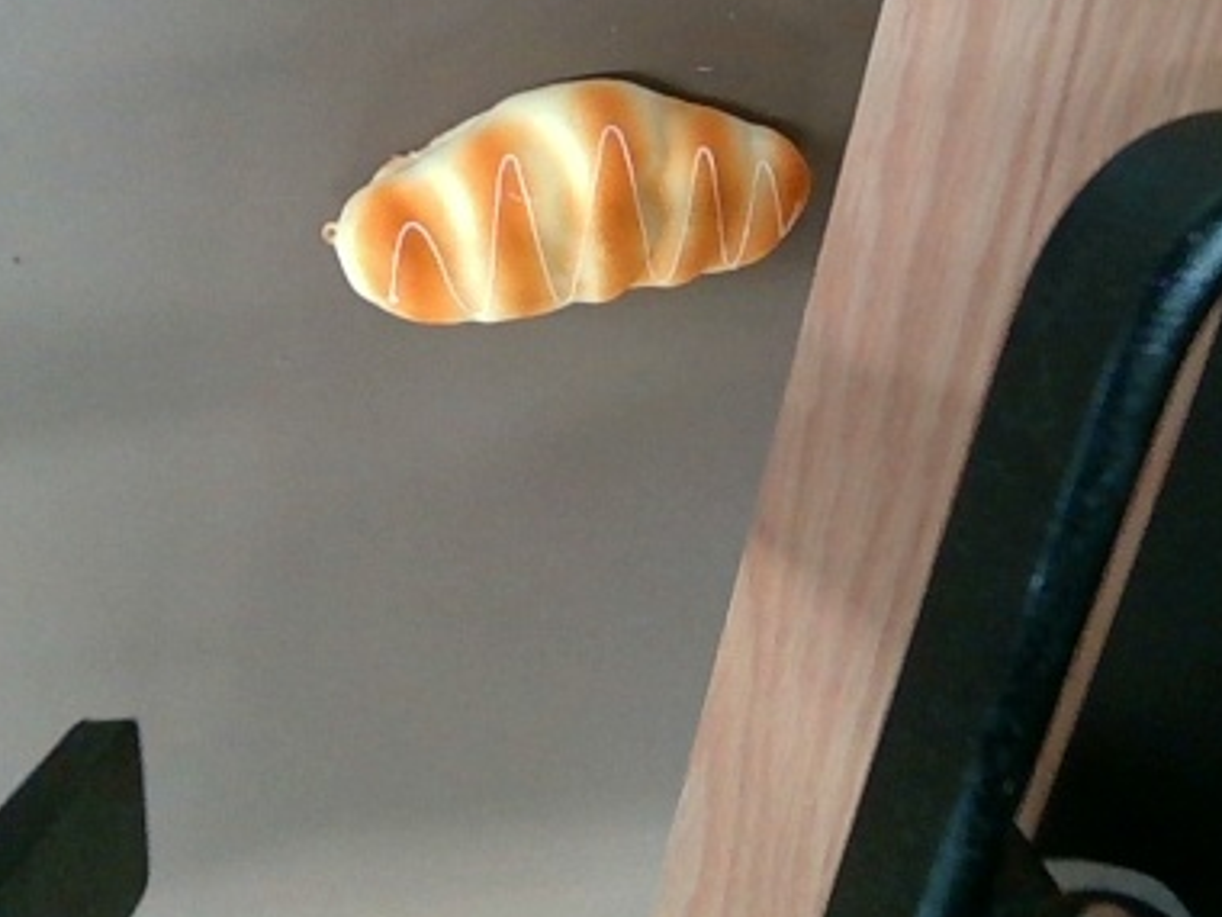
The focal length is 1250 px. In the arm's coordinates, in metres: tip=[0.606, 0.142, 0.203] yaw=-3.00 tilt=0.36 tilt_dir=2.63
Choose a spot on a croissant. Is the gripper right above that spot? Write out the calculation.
Croissant: pixel (580, 191)
Spot straight below the gripper: (344, 228)
Gap right in the image ≈ 0.060 m
Gap up in the image ≈ 0.009 m
Image right, in the arm's axes = (cos(yaw), sin(yaw)) = (cos(-3.00), sin(-3.00)) = (-0.990, -0.141)
Image up, in the arm's axes = (-sin(yaw), cos(yaw)) = (0.141, -0.990)
Move = gap right · image right + gap up · image up = 0.060 · (-0.990, -0.141) + 0.009 · (0.141, -0.990) = (-0.058, -0.017) m
Target = tip + move = (0.606, 0.142) + (-0.058, -0.017) = (0.548, 0.125) m
Distance to move = √((-0.058)² + (-0.017)²) = 0.060 m
Lined up (within 0.02 m)? 0.060 ≥ 0.02, so no
